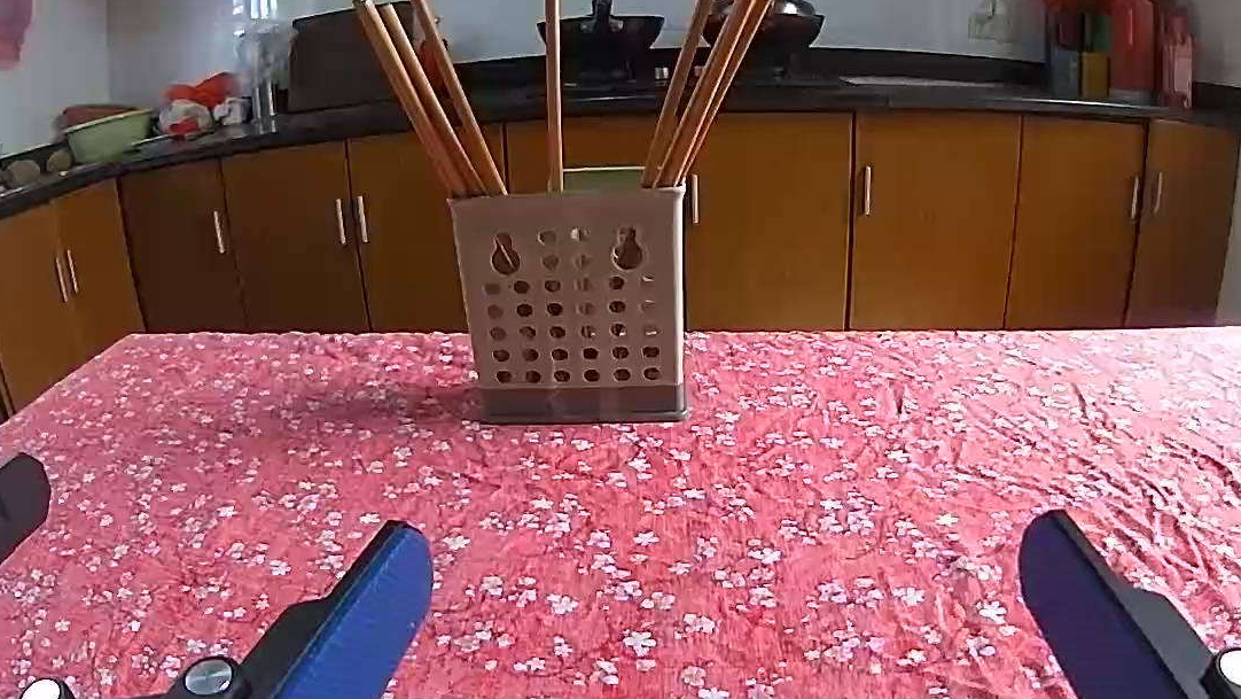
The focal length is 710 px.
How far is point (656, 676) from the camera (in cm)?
23.8
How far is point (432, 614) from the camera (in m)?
0.260
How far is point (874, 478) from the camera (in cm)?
36.8
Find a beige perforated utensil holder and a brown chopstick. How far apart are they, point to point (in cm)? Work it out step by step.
Beige perforated utensil holder: pixel (571, 281), depth: about 38.8 cm
Brown chopstick: pixel (476, 152), depth: about 34.5 cm
Difference across the image: about 7.9 cm
Depth difference = 38.8 - 34.5 = 4.3 cm
Distance = sqrt(difference across the image^2 + depth difference^2) = sqrt(7.9^2 + 4.3^2) = 9.0 cm
